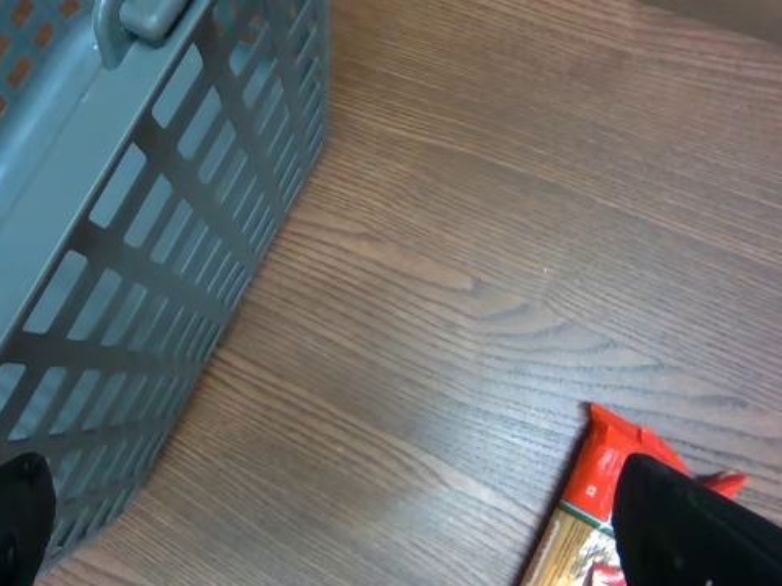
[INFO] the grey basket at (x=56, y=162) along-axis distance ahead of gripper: 2.7 inches.
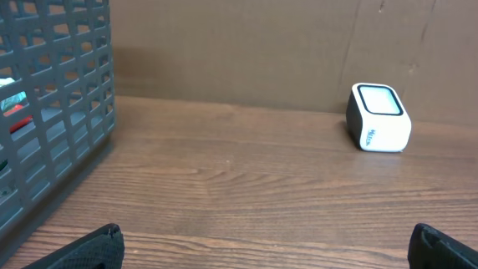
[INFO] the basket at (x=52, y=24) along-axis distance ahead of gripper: 7.9 inches.
